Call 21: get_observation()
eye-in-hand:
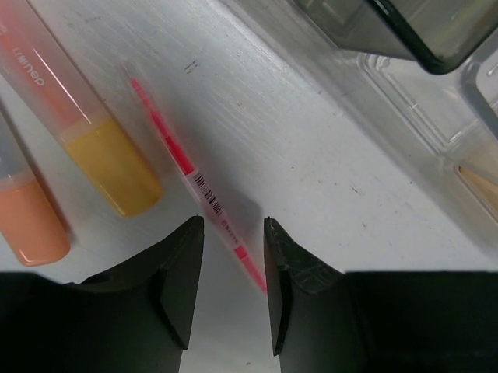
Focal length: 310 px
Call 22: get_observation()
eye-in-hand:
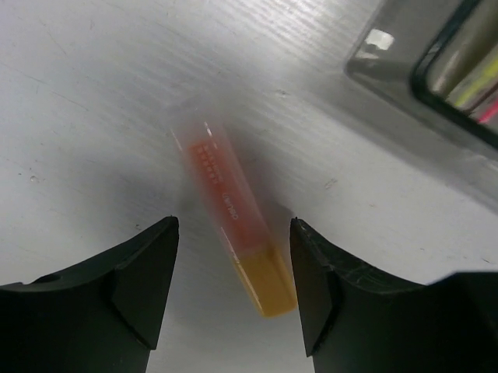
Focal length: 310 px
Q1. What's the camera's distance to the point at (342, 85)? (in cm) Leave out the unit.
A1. 12.9

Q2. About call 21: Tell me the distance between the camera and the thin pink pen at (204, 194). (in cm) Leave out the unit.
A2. 15.3

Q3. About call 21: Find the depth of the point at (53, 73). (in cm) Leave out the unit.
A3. 11.1

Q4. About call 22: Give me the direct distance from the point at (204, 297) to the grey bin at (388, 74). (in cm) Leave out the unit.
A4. 14.8

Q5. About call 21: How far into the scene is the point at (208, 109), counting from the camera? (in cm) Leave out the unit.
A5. 13.6

